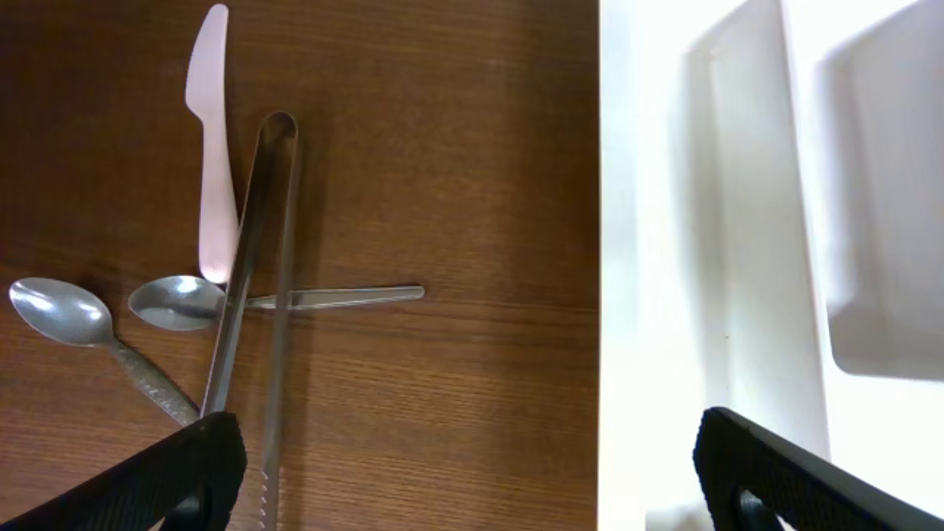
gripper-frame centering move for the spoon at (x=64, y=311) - 19.4cm to the left, then 4.6cm down.
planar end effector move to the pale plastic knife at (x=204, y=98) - 15.4cm to the left, then 3.9cm up.
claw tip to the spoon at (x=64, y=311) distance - 23.4cm.
